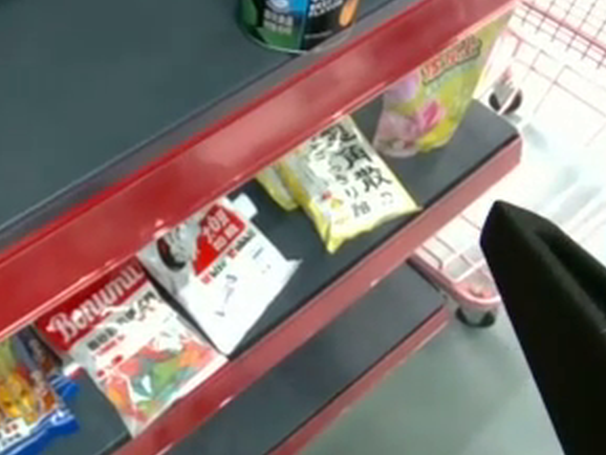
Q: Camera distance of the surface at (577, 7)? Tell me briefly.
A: Maybe 88.8 cm.
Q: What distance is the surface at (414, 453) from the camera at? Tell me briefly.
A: It's about 125.9 cm away.
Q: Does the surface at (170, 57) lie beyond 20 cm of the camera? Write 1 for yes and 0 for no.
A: 1
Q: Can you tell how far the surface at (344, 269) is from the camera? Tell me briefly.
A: Close to 81.8 cm.
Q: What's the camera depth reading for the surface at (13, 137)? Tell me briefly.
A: Roughly 33.0 cm.
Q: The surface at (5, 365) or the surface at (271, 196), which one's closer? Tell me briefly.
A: The nearer one is the surface at (5, 365).
